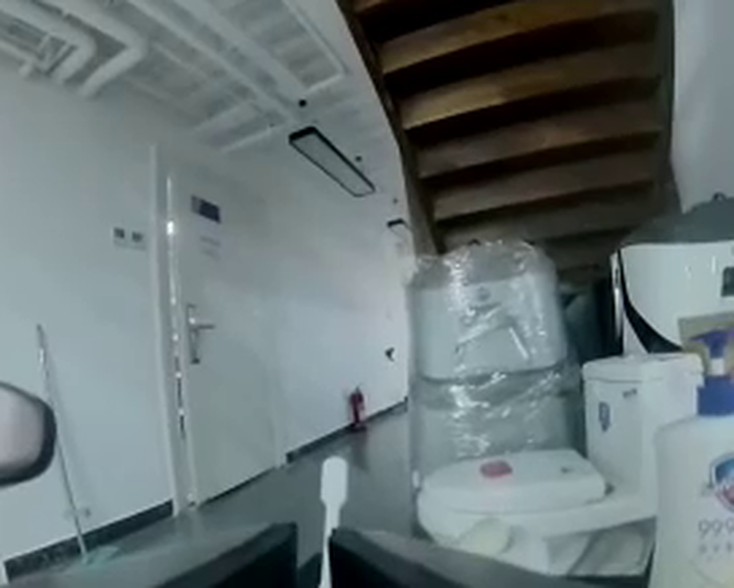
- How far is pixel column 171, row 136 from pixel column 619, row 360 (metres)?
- 2.49 m
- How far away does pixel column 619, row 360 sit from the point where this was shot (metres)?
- 0.93 m
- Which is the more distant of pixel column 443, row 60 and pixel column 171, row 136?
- pixel column 171, row 136
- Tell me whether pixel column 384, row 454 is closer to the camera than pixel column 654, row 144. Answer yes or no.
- no
